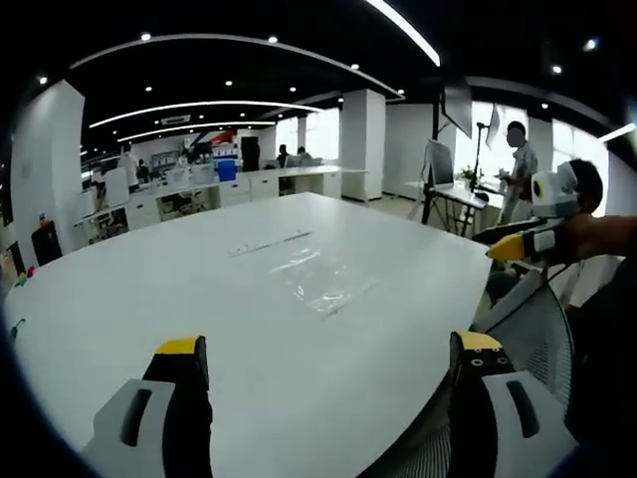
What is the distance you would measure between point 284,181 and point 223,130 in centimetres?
367.0

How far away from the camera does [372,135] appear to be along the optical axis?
4163 mm

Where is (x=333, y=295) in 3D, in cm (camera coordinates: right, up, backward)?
(1.9, -11.5, -42.9)

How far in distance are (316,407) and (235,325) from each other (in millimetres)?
207

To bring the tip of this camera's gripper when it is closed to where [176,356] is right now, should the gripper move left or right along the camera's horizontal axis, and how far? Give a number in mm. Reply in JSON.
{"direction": "left", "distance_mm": 69}

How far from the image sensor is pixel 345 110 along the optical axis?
423.0cm

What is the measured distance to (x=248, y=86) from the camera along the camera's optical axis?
3645mm

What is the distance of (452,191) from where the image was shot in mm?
886

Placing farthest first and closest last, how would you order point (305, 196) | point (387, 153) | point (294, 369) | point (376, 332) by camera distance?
point (387, 153)
point (305, 196)
point (376, 332)
point (294, 369)

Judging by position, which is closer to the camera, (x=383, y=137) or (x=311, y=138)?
(x=383, y=137)

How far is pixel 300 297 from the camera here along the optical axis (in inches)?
16.62

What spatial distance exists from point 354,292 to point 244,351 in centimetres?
25.6

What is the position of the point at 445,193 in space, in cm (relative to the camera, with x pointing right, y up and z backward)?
(54.5, 20.8, -82.7)

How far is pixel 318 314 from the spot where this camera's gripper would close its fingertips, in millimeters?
267

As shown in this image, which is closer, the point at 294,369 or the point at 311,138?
the point at 294,369

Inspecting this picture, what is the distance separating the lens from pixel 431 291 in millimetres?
432

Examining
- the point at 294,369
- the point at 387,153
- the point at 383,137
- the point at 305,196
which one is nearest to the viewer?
the point at 294,369

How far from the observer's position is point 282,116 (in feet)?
19.390

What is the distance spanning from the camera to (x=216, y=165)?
2.215 m

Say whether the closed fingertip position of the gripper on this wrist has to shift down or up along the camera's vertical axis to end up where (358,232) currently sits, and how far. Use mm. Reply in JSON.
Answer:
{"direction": "up", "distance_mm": 77}

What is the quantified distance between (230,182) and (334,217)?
179.1cm

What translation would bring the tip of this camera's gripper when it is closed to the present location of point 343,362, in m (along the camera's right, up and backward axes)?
(0.031, -0.132, -0.150)

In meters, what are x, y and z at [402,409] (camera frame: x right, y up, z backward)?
(0.101, -0.219, -0.192)

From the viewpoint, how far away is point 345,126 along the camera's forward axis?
14.334 ft

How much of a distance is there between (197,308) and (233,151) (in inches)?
218.51

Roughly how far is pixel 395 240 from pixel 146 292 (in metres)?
0.775
